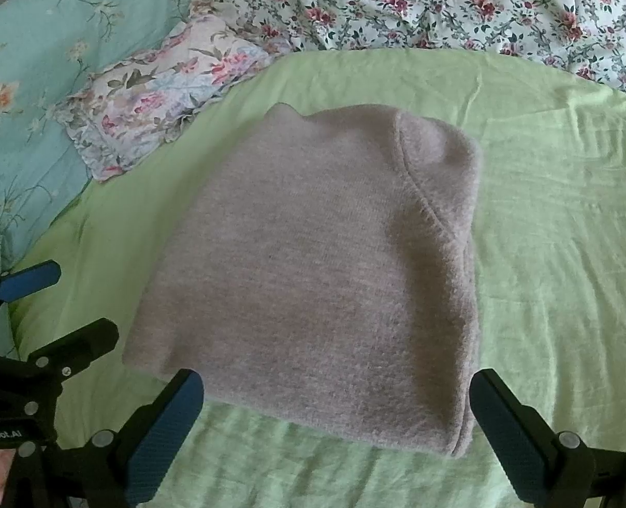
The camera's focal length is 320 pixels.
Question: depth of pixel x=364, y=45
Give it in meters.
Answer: 0.489 meters

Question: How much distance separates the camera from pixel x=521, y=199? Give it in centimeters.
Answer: 24.0 centimeters

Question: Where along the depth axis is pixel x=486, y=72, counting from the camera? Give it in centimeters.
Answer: 35.3 centimeters

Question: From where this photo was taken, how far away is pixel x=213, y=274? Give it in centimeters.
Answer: 19.5 centimeters

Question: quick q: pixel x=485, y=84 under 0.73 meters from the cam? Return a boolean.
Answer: true

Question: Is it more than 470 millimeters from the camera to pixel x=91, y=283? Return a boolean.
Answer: false

